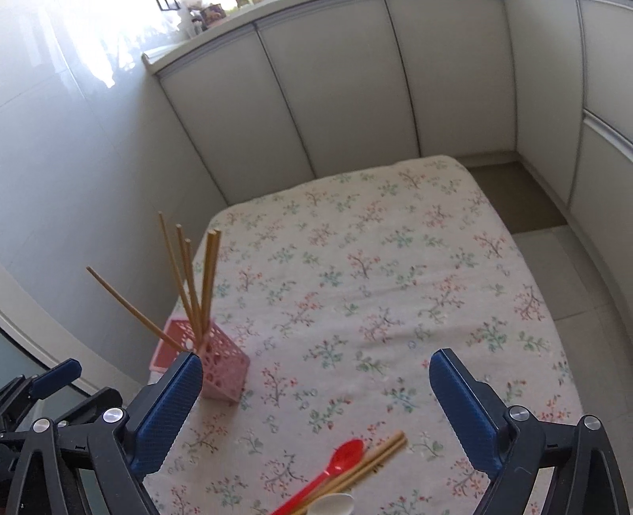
Operator: Which is farther out, the surface at (338, 315) or the surface at (77, 366)?
Robot: The surface at (338, 315).
Operator: how far is the surface at (77, 366) from the surface at (421, 273) in real life
A rough figure will do.
Robot: 0.41 metres.
Operator: What is the Euclidean distance between the surface at (338, 315) and the surface at (345, 264)? A rough figure will do.
Robot: 0.09 metres.
